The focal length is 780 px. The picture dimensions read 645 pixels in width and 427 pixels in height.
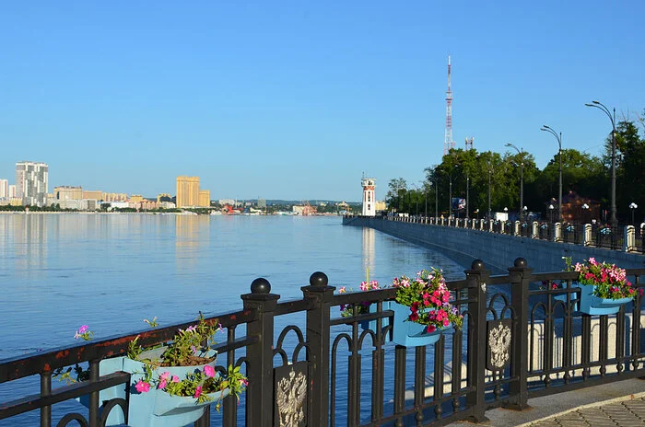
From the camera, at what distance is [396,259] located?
226 feet

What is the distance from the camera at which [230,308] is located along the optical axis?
109 ft

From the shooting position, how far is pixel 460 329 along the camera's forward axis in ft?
20.7

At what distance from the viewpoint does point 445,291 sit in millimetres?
5910

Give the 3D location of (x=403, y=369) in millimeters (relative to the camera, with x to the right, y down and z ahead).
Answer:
(601, 1163, 5797)

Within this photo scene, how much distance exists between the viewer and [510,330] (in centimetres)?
688

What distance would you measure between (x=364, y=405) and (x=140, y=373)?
1301 centimetres

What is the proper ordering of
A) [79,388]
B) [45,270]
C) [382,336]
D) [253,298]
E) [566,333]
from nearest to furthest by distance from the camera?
[79,388], [253,298], [382,336], [566,333], [45,270]

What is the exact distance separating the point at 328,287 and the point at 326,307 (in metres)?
0.13

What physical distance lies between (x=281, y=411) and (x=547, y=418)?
2783 mm

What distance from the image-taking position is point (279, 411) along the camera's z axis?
4750 millimetres

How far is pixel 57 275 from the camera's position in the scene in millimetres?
48156

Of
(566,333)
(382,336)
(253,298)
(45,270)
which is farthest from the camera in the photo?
(45,270)

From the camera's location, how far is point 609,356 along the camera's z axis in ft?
35.4

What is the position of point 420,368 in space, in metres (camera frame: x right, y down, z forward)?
(0.75, 1.19, 5.95)

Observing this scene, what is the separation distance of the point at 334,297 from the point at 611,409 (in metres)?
3.28

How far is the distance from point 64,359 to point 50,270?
52176 mm

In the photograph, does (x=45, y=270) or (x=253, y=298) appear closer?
(x=253, y=298)

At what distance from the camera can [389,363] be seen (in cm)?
2031

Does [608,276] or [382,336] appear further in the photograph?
[608,276]

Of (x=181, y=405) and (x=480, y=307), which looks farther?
(x=480, y=307)

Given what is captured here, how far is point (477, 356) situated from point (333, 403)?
1.54 metres

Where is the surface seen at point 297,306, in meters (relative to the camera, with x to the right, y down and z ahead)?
(-0.16, 0.59, 4.94)
